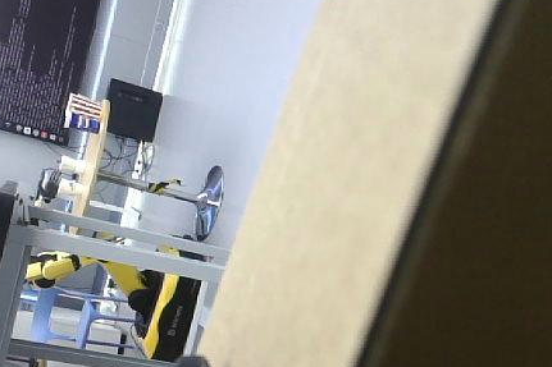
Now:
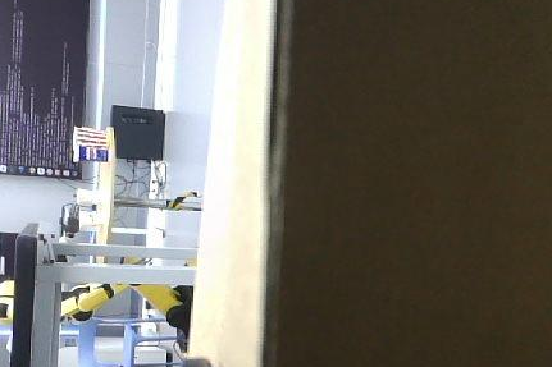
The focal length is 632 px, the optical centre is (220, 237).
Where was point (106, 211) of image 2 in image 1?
[87, 183]
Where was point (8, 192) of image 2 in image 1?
out of view
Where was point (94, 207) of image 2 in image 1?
[74, 177]
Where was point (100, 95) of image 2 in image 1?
[101, 66]
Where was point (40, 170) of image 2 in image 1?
[26, 129]
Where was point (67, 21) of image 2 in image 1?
out of view
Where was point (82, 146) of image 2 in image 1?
[75, 113]
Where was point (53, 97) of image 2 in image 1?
[53, 59]
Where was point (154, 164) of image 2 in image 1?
[142, 144]
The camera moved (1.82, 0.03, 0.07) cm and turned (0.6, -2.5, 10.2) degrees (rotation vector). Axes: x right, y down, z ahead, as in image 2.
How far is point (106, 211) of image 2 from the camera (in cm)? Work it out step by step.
In image 1: (87, 183)
Lens distortion: small
With the camera's turn undone = (87, 183) rotated by (-0.6, 2.5, -10.2) degrees = (109, 212)
Shift in x = 109 - 106 = 3 px, too small to triangulate
Estimated depth ≈ 546.5 cm
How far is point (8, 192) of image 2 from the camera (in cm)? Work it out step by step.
In image 1: out of view, so can't triangulate
Estimated depth ≈ 578.2 cm
